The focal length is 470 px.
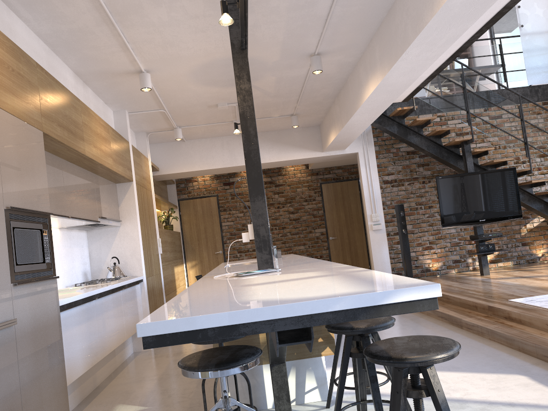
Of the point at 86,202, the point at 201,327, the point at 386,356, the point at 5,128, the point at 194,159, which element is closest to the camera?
the point at 201,327

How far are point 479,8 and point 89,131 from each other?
322 centimetres

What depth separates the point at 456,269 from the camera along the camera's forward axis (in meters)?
7.75

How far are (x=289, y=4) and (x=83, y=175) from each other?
8.01ft

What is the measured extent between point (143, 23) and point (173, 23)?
0.75 feet

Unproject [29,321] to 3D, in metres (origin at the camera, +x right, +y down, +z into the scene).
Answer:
(-1.37, 0.61, 2.65)

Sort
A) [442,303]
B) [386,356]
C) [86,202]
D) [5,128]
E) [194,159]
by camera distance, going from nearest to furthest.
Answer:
[386,356]
[5,128]
[86,202]
[442,303]
[194,159]

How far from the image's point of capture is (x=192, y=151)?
764cm

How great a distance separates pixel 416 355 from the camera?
163 cm

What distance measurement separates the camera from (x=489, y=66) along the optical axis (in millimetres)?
8121

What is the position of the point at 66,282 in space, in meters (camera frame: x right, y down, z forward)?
(-2.10, 0.71, 4.80)

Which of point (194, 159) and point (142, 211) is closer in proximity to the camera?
point (142, 211)

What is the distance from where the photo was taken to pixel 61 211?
3.84 metres

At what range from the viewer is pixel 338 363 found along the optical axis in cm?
396

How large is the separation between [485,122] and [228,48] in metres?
4.37

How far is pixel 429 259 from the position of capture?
773 centimetres

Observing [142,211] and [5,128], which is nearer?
[5,128]

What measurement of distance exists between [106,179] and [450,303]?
13.7ft

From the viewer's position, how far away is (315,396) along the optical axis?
3.11 meters

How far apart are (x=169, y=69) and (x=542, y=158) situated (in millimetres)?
5499

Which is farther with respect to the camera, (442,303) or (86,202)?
(442,303)

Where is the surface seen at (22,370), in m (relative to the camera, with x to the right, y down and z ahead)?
(-1.33, 0.84, 2.51)

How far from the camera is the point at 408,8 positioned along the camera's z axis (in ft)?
11.7
